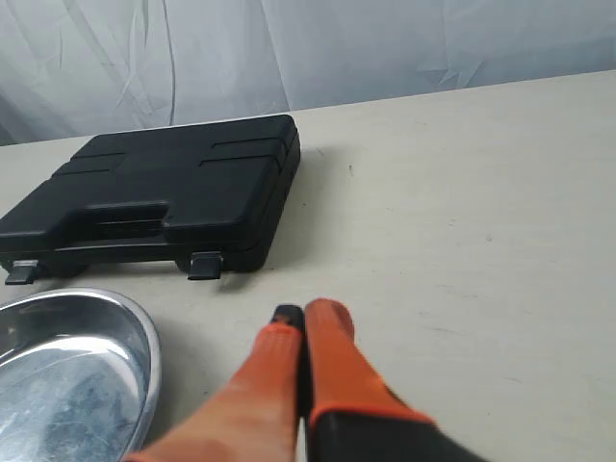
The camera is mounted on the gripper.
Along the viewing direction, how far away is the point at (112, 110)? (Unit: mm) Approximately 843mm.
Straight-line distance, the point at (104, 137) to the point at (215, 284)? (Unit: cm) Roughly 29.9cm.
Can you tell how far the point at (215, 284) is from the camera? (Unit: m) It's roughly 0.420m from the lens.
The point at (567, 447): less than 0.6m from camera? Yes.
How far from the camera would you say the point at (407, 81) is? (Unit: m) It's about 0.712m away.
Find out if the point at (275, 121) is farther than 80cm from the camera No.
